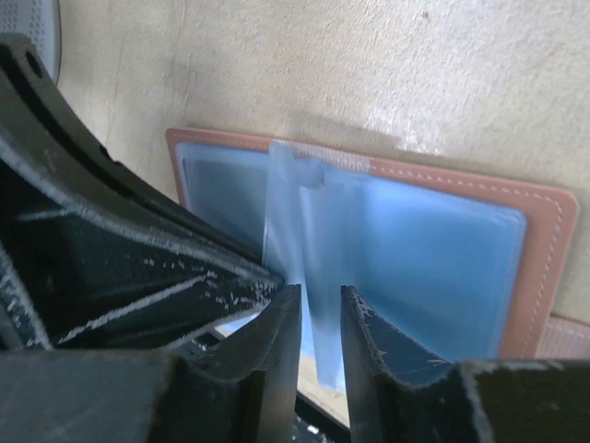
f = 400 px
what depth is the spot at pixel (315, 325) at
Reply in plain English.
The spot at pixel (315, 325) sits 6.4 in from the camera.
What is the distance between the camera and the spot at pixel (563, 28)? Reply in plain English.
The spot at pixel (563, 28) is at a depth of 3.4 in.
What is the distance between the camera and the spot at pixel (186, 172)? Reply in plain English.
The image puts the spot at pixel (186, 172) at a depth of 7.0 in.
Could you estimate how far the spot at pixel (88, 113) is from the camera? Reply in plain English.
The depth of the spot at pixel (88, 113) is 8.9 in.
